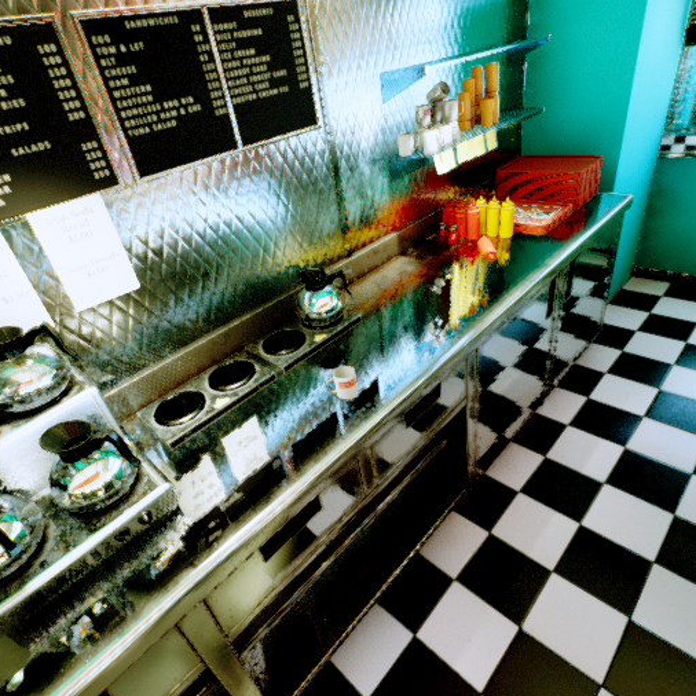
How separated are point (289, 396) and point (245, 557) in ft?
2.10

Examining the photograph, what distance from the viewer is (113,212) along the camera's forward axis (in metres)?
1.56

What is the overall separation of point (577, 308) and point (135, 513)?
2.83 m

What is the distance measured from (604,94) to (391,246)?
1.83 meters

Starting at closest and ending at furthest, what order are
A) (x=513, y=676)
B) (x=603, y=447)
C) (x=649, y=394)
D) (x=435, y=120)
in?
(x=513, y=676)
(x=435, y=120)
(x=603, y=447)
(x=649, y=394)

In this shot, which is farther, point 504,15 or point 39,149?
point 504,15

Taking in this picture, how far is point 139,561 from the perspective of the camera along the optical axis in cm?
123

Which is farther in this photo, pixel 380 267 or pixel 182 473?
pixel 380 267

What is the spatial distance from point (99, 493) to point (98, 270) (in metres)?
0.80

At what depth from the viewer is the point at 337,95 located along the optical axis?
6.94 feet

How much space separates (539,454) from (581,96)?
244cm

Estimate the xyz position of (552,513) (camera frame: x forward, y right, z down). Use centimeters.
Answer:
(243, 111, 91)

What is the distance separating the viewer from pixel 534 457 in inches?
109

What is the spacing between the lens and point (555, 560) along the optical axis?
2217 millimetres

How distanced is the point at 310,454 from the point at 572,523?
1689mm

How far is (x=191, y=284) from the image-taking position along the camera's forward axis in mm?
1855

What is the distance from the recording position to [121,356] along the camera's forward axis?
5.67 feet

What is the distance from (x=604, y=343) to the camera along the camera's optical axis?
359 centimetres

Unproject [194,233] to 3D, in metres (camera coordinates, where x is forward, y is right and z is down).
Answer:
(1.80, -0.64, -0.47)

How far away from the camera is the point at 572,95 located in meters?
3.11

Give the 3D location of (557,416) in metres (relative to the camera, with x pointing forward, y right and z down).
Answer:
(3.01, 1.41, 0.46)

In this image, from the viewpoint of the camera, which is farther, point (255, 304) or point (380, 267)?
point (380, 267)

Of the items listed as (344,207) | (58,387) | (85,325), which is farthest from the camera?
(344,207)
